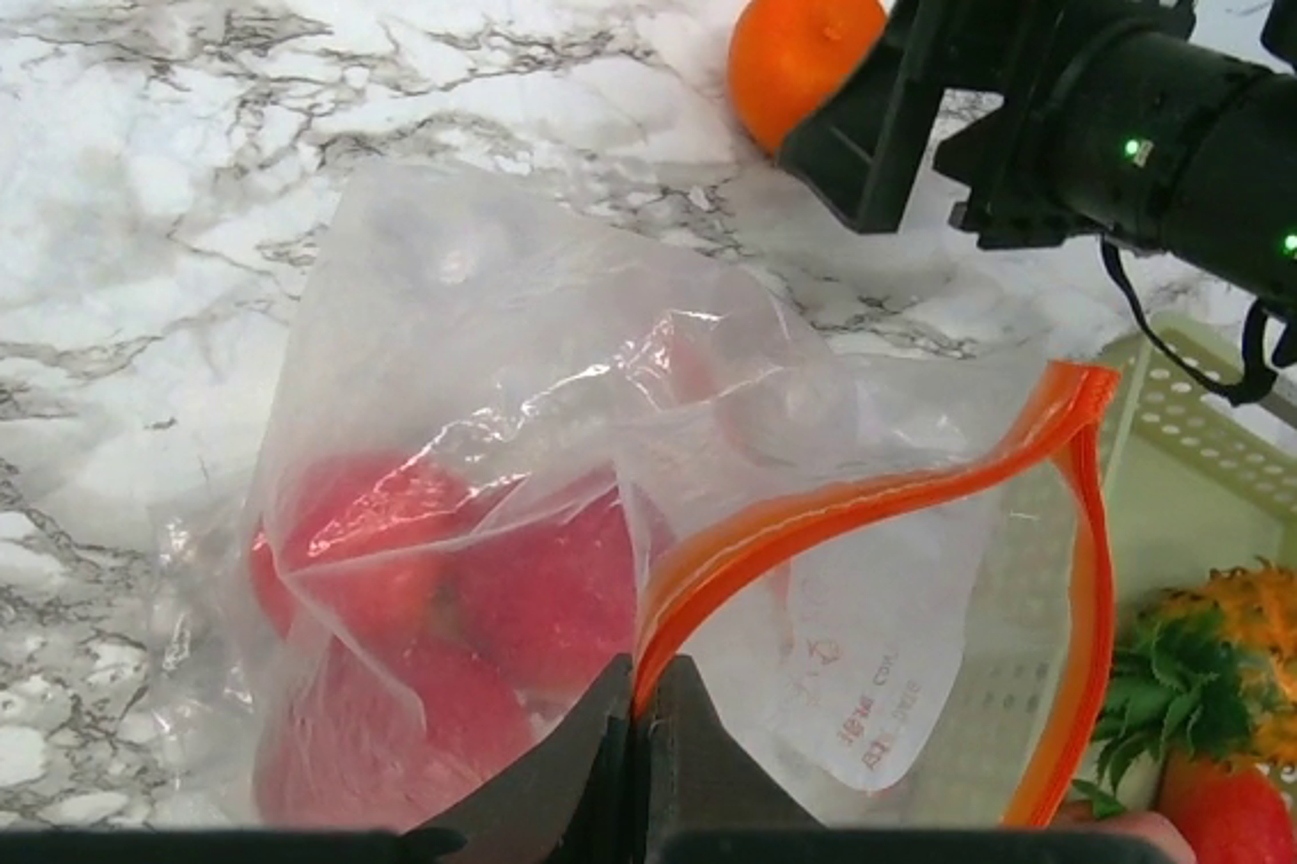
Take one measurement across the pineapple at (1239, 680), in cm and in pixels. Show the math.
Actual size ~ 9.0 cm
Edges: (1225, 572), (1250, 758)
Apparent size = sqrt((1250 - 1225)**2 + (758 - 572)**2) = 188 px
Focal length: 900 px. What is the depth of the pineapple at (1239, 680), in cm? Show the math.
Depth = focal length * actual size / apparent size = 900 * 9.0 / 188 = 43.1 cm
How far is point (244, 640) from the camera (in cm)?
34.0
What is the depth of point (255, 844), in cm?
3.3
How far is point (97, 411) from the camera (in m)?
0.33
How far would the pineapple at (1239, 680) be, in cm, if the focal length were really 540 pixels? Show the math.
Depth = focal length * actual size / apparent size = 540 * 9.0 / 188 = 25.9 cm
